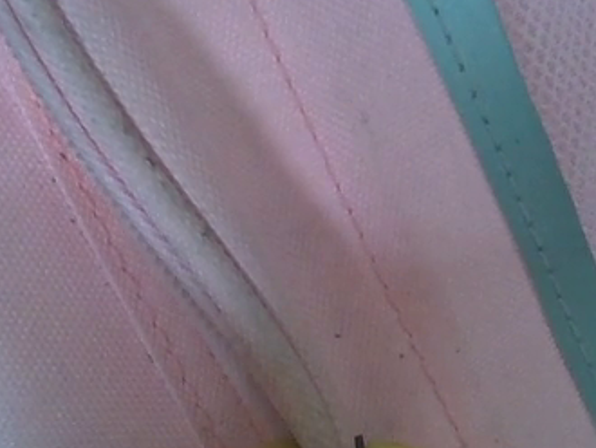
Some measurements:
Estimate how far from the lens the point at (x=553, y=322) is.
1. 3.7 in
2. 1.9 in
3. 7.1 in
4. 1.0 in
1

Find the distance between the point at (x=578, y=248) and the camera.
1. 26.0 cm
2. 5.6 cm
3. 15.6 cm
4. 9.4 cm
4

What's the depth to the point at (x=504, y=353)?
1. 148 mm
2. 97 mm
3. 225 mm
2

